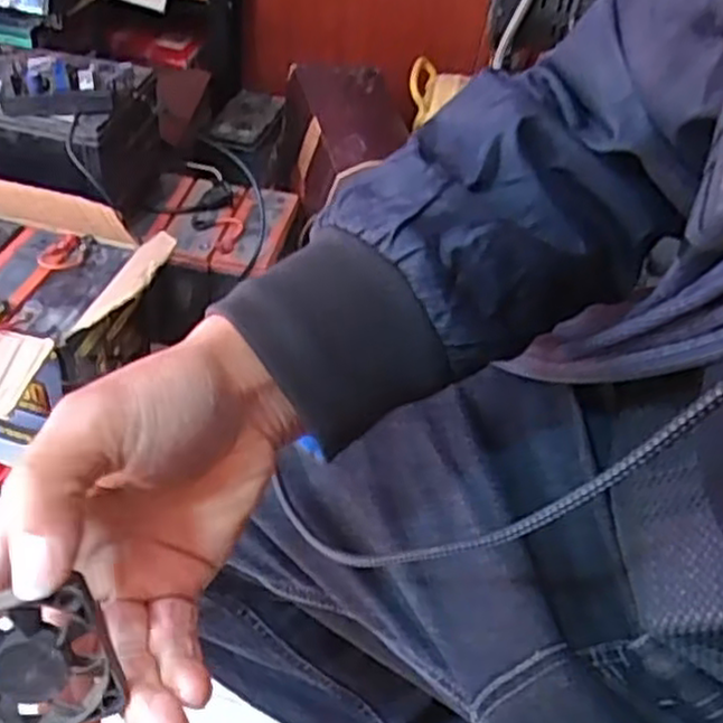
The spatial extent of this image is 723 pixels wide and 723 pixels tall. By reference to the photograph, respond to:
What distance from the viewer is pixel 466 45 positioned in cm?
125.4

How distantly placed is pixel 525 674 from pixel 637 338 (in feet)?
0.538

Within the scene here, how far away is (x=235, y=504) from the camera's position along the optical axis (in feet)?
1.026

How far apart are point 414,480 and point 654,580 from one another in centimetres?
13.6

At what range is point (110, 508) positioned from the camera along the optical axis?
29.5 centimetres

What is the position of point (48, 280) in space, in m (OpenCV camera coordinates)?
(-0.365, -0.092, 0.904)

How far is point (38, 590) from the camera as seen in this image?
238 mm

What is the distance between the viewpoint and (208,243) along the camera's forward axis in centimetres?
104.6

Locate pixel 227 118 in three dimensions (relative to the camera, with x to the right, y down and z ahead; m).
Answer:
(-0.235, -0.408, 1.372)

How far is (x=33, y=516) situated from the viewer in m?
0.237

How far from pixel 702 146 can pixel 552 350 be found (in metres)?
0.124

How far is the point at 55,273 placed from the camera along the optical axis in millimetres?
910

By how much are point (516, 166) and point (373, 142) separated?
0.845 m

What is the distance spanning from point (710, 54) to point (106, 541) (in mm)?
278

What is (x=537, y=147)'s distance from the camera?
36.6 cm

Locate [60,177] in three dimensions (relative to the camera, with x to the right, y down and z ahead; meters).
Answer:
(-0.389, -0.233, 1.008)

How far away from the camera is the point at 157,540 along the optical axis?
305mm
